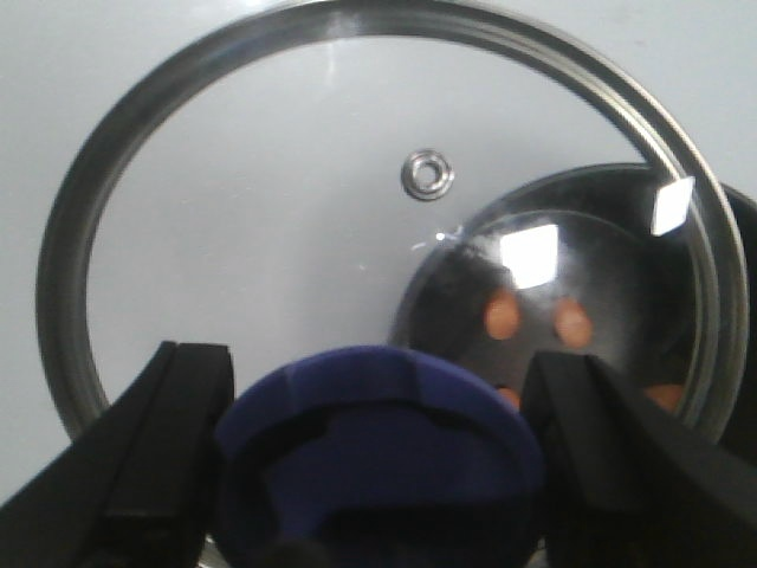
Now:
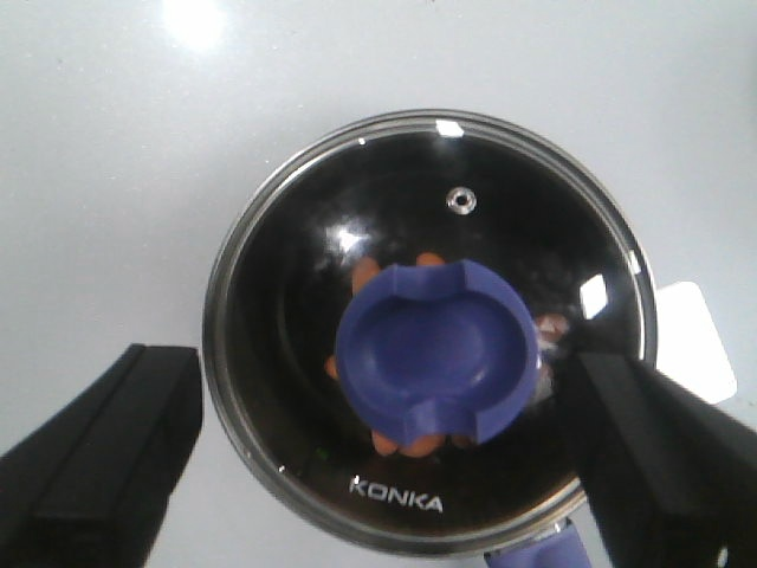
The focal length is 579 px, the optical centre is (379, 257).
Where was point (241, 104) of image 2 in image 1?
[415, 111]
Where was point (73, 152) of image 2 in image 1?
[235, 122]
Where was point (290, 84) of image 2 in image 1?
[469, 102]
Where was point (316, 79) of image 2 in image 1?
[496, 103]
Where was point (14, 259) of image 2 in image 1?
[150, 218]
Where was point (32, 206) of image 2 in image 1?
[180, 168]
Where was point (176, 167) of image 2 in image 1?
[336, 160]
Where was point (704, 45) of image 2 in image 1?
out of view
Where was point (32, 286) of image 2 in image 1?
[163, 249]
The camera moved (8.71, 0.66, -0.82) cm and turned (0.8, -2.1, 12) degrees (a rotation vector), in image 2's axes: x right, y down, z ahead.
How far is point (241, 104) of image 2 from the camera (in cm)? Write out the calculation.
In image 1: (415, 111)
Lens distortion: small
Without the rotation = (415, 111) rotated by (-0.8, 2.1, -12) degrees = (406, 113)
Shift in x = 406 − 241 = 165 px
Pixels from centre = 406 − 379 = 27 px
Depth = (focal length × move right − pixels from centre × move ahead) ÷ shift = (579 × 8.71 − 27 × (-0.82)) ÷ 165 = (5043.09 − (-22.14)) ÷ 165 = 5065.23 ÷ 165 = 30.7 cm
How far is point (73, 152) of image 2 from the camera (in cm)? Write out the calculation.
In image 1: (235, 122)
Lens distortion: small
Without the rotation = (235, 122) rotated by (-0.8, 2.1, -12) degrees = (234, 162)
Shift in x = 234 − 73 = 161 px
Pixels from centre = 234 − 379 = -145 px
Depth = (focal length × move right − pixels from centre × move ahead) ÷ shift = (579 × 8.71 − (-145) × (-0.82)) ÷ 161 = (5043.09 − 118.9) ÷ 161 = 4924.19 ÷ 161 = 30.6 cm
